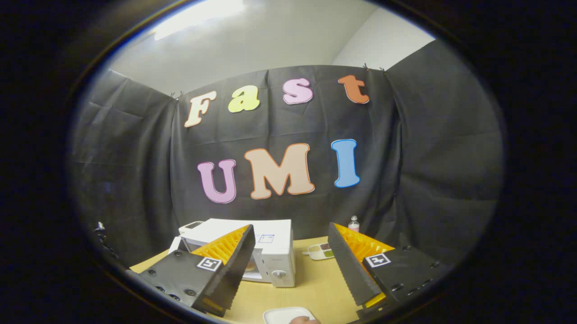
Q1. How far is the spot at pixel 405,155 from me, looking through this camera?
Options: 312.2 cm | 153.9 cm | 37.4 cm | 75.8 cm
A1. 75.8 cm

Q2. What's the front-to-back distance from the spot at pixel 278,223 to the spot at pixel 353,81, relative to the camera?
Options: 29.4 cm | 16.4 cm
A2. 29.4 cm

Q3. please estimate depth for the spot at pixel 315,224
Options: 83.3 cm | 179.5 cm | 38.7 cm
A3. 83.3 cm

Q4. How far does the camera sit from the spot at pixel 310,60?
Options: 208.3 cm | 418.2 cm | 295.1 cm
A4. 208.3 cm

